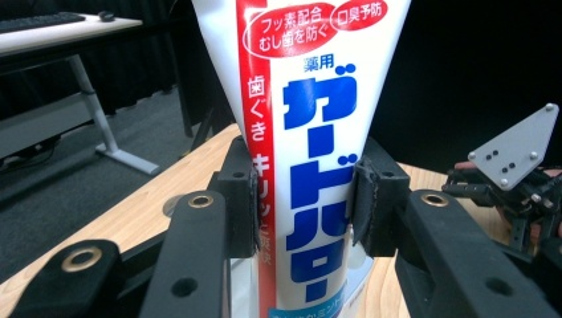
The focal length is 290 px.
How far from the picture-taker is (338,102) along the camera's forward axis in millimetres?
82

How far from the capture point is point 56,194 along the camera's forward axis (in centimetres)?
140.7

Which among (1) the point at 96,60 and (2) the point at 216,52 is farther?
(1) the point at 96,60

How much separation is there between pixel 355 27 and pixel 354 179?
45 mm

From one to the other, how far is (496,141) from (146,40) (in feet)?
8.124

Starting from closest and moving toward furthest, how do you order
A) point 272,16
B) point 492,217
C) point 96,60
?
point 272,16
point 492,217
point 96,60

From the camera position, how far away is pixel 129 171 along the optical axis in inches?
60.87

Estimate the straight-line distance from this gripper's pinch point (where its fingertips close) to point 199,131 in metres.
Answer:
1.327

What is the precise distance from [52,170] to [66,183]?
195 millimetres

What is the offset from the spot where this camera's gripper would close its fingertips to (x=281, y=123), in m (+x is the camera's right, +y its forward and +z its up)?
(-0.010, -0.030, 0.012)

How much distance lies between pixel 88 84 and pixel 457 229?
1.757 meters

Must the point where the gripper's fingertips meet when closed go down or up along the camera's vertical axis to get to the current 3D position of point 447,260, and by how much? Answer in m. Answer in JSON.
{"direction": "down", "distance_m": 0.018}

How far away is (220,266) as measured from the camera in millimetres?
54

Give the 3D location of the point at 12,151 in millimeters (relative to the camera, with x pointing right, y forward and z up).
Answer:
(-1206, 1282, 34)

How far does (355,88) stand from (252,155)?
0.118ft

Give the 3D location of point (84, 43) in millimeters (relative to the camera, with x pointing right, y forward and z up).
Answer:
(-671, 972, 396)

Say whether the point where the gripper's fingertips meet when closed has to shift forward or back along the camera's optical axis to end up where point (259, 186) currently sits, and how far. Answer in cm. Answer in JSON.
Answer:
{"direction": "back", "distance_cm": 2.3}

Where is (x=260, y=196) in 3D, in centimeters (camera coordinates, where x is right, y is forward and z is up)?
(-0.7, 9.0, -1.2)

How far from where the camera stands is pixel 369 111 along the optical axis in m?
0.086

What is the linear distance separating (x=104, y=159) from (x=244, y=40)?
1861 millimetres

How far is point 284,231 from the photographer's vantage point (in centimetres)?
9.4

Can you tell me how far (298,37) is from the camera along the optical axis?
0.243ft

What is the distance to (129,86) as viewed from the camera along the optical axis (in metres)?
2.195

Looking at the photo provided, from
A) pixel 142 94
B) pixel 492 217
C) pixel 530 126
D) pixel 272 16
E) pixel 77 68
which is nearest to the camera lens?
pixel 272 16

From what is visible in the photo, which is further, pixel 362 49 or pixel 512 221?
pixel 512 221

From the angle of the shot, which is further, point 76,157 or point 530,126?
point 76,157

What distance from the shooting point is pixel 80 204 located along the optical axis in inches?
52.91
